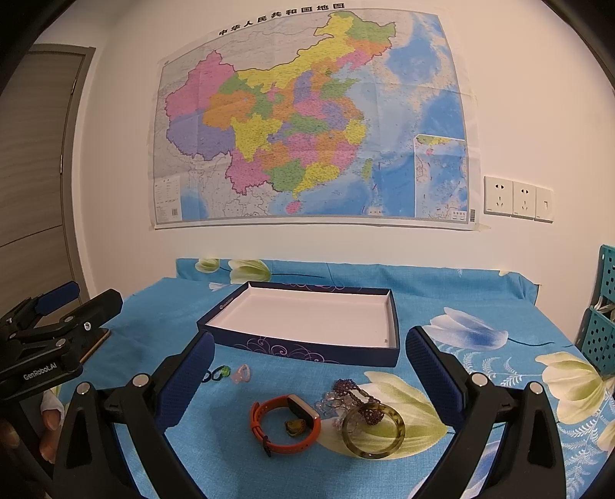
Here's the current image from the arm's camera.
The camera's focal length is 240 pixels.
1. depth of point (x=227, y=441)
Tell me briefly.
Somewhere near 17.1 cm.
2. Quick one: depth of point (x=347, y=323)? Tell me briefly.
Depth: 38.0 cm.
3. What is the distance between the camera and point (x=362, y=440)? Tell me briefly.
Roughly 17.2 cm from the viewpoint.
